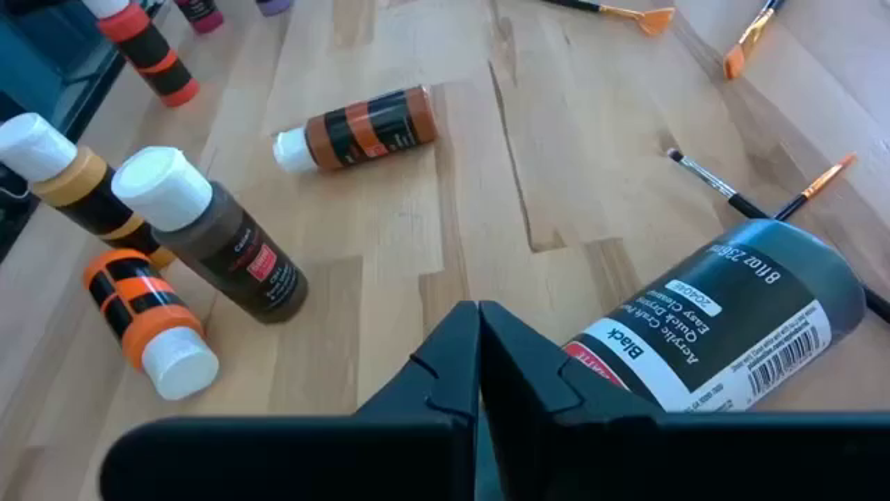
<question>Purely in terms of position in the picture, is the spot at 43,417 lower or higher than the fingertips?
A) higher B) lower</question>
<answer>B</answer>
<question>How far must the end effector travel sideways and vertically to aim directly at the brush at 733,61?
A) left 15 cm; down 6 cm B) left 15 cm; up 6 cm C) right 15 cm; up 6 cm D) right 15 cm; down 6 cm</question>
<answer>C</answer>
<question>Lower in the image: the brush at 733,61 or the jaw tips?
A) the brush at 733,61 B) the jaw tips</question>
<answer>B</answer>
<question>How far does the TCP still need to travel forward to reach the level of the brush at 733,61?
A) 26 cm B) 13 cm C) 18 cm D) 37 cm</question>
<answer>C</answer>
